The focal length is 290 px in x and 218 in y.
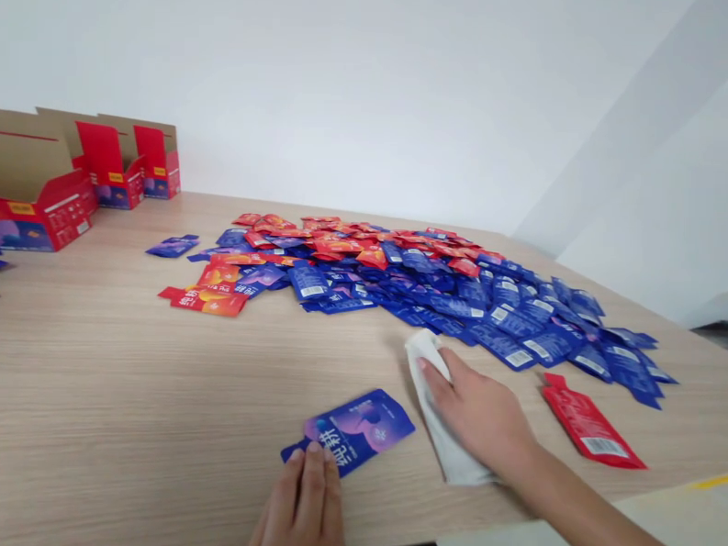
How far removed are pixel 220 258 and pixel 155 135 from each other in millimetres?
558

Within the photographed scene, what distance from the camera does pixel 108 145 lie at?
0.568 metres

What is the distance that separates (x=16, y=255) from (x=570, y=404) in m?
0.934

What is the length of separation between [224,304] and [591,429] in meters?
0.527

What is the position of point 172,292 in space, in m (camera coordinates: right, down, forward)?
(-0.317, 0.044, 0.441)

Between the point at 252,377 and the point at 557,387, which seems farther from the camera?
the point at 557,387

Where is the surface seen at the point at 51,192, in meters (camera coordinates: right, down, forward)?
(-0.545, -0.186, 0.419)

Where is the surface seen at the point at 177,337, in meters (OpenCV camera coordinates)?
(-0.252, 0.115, 0.366)

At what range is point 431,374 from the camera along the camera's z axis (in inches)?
14.25

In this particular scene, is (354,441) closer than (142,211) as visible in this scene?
Yes

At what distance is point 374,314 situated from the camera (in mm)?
529

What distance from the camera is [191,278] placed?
482 mm

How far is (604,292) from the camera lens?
866mm

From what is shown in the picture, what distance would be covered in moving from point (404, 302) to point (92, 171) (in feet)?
2.740

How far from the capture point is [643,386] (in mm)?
528

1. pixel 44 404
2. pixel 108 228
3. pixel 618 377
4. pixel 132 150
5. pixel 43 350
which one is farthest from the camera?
pixel 132 150

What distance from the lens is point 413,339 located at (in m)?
0.390

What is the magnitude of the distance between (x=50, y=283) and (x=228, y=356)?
1.130 feet

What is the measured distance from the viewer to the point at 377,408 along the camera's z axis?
34.3cm

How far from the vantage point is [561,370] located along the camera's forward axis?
51.5 centimetres

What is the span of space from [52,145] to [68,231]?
8.78 inches

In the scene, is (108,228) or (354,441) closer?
(354,441)

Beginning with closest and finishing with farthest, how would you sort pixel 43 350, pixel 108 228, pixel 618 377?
pixel 43 350 < pixel 618 377 < pixel 108 228
